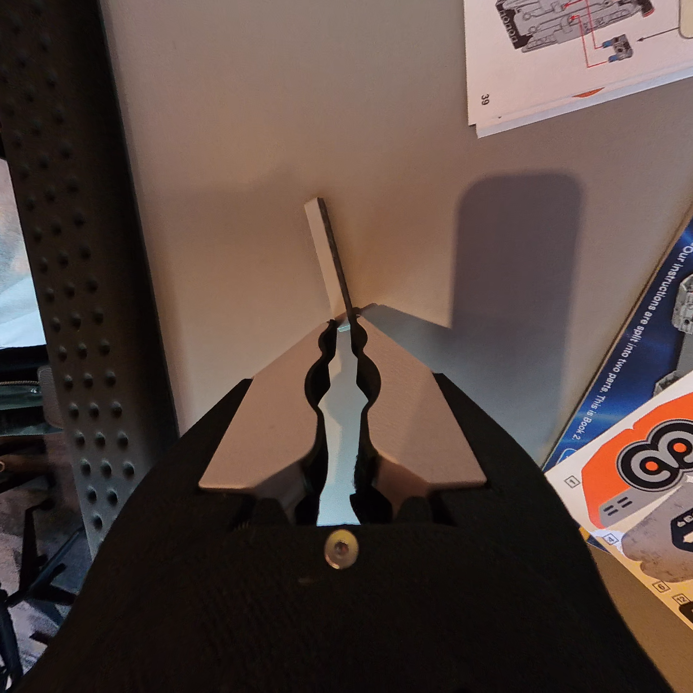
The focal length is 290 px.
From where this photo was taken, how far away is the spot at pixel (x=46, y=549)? 61.2in.
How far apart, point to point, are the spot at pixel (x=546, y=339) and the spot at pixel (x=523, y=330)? 0.4in.
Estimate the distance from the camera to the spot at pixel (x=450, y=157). 5.3in.
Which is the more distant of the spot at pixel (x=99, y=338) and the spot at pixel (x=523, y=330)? The spot at pixel (x=99, y=338).
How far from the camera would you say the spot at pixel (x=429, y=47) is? 5.2in.
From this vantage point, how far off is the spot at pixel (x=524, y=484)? 2.5in.
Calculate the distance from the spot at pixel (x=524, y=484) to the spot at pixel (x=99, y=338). 9.8in.
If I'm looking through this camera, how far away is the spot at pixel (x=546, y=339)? 5.1in.
